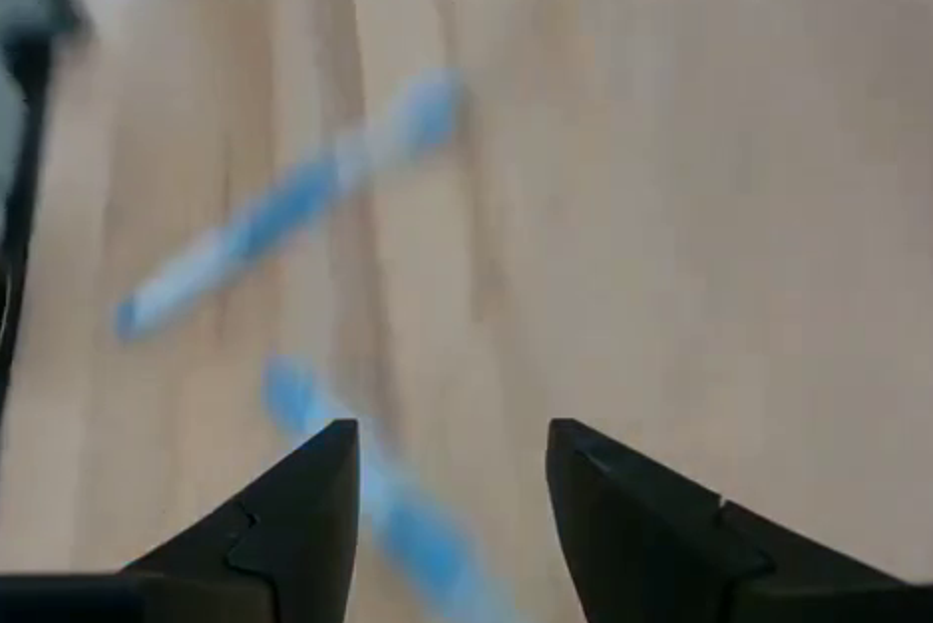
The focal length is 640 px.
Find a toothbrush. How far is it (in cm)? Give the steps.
Pixel: (412, 130)
Edges: (117, 334), (461, 89)
Apparent size = √((461 − 117)² + (334 − 89)²) = 422 px
True size ≈ 19.4 cm
Distance = focal length × true size ÷ apparent size = 640 × 19.4 ÷ 422 = 29.4 cm
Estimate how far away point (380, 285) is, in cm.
26.8
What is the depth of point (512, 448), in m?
0.23
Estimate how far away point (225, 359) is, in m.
0.27
